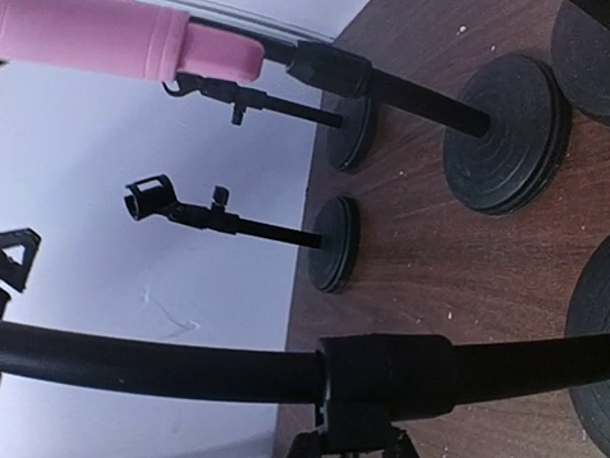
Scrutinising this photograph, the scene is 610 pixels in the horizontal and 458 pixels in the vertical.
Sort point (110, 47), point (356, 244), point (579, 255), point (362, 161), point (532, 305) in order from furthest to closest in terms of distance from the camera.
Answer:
point (362, 161), point (356, 244), point (532, 305), point (579, 255), point (110, 47)

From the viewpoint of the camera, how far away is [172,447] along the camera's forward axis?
61.7 cm

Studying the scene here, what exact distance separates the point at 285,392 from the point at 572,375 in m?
0.08

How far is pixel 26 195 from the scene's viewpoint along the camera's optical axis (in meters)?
0.57

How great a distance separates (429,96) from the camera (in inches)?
9.12

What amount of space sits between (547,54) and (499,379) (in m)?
0.22

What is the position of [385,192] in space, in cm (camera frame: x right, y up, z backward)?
(7.7, 3.5, -41.2)

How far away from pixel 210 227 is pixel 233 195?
234 millimetres

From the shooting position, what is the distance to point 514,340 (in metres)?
0.23

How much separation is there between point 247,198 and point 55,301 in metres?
0.34

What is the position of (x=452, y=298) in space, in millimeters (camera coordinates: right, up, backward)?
(102, -49, -288)

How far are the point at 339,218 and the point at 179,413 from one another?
0.42 meters

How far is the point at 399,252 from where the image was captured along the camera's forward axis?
1.204ft

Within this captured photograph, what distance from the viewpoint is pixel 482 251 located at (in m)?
0.27

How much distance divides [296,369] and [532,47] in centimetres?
26.1

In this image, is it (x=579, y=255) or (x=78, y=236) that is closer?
(x=579, y=255)

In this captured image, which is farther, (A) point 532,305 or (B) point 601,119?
(A) point 532,305

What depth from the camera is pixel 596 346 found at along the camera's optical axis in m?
0.11

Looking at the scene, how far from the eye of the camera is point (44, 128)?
589 mm

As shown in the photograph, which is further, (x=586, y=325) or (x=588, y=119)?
(x=588, y=119)

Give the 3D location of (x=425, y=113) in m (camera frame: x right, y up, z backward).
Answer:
(0.069, 0.067, -0.237)

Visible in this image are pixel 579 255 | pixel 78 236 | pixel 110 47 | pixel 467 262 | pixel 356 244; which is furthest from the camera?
pixel 78 236

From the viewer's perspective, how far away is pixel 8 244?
11.18 inches
